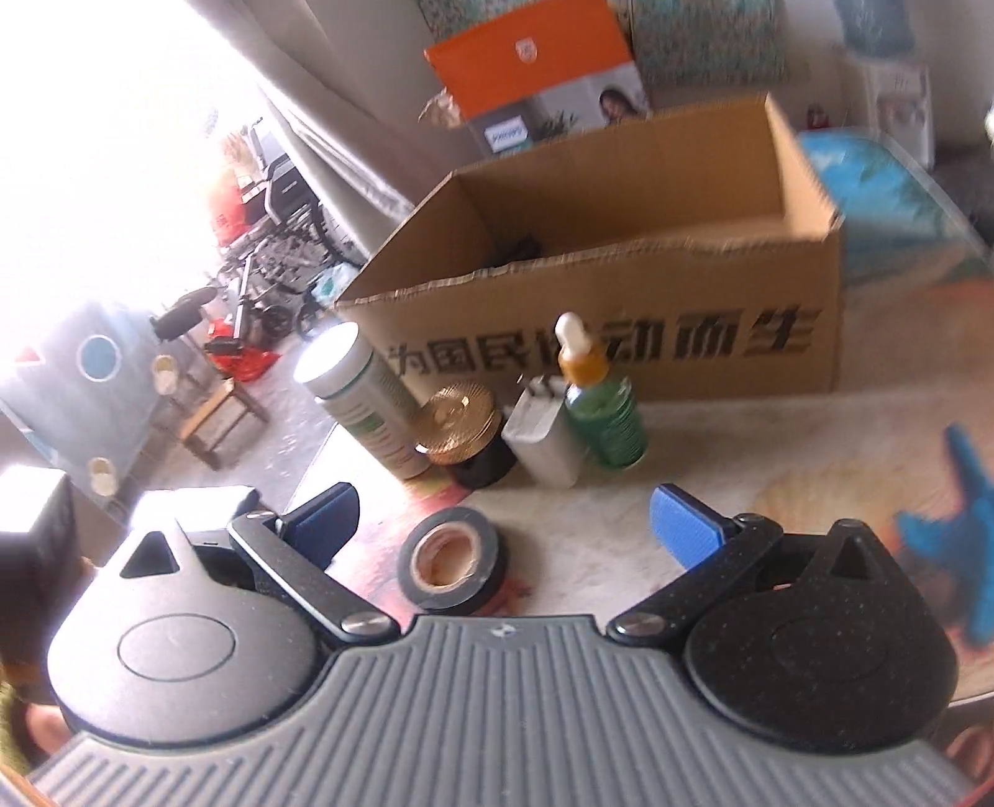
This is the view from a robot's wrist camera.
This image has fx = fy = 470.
### Making a two-panel strip of the green dropper bottle located at 599,403 and the white bottle located at 360,397 arranged as they are in the photo, which panel goes on the left, the white bottle located at 360,397 or the green dropper bottle located at 599,403?
The white bottle

### Which way in the image should the white bottle located at 360,397 be dragged so it ends up nearer the green dropper bottle located at 599,403, right or left?
Right

